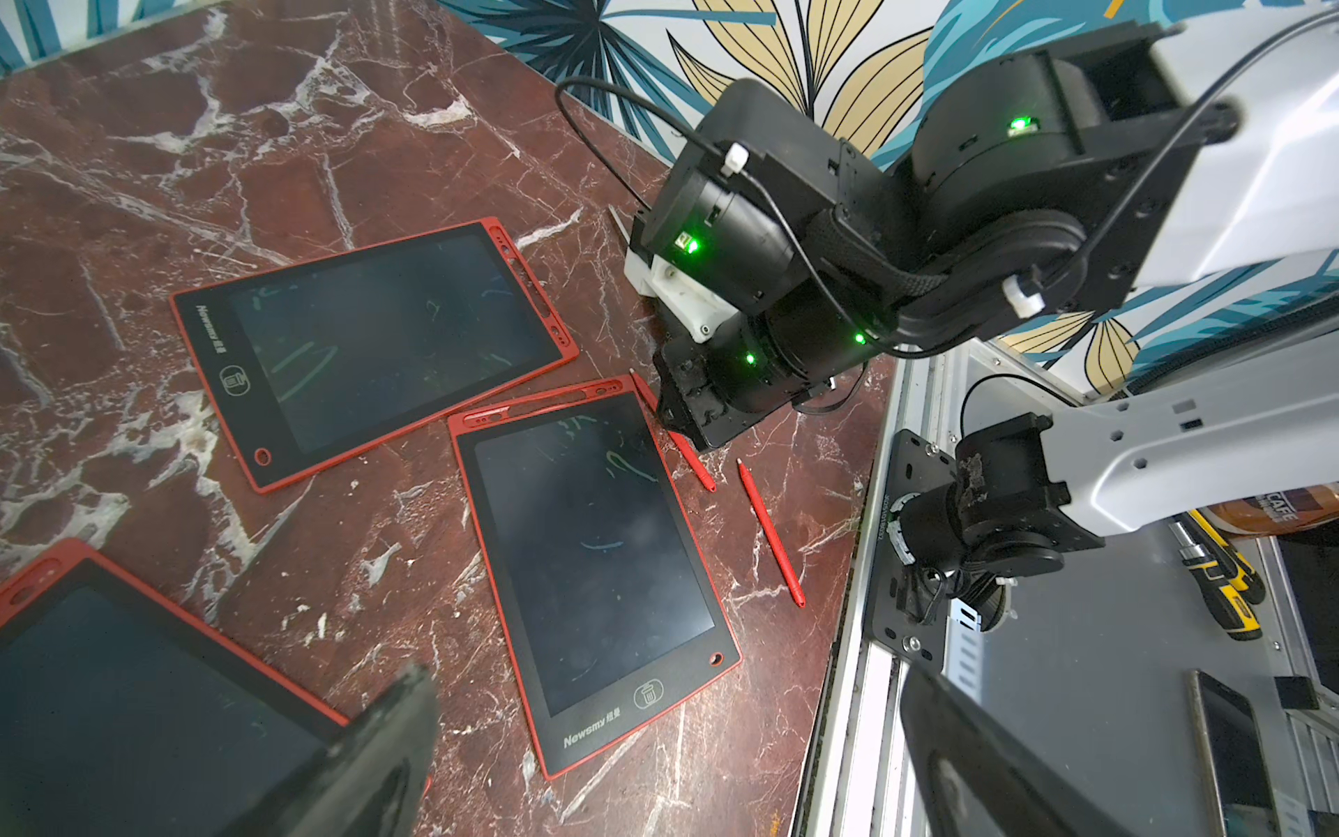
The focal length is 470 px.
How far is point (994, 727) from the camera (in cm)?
7.4
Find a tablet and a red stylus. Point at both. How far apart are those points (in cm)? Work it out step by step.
Tablet: pixel (341, 347), depth ≈ 32.5 cm
Red stylus: pixel (746, 478), depth ≈ 39.4 cm
Offset in the image plane ≈ 30.8 cm
Depth offset = 39.4 - 32.5 = 6.9 cm
Straight-line distance = √(offset in the image plane² + depth offset²) = √(30.8² + 6.9²) = 31.6 cm
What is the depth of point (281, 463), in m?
0.286
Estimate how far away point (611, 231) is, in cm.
45.8
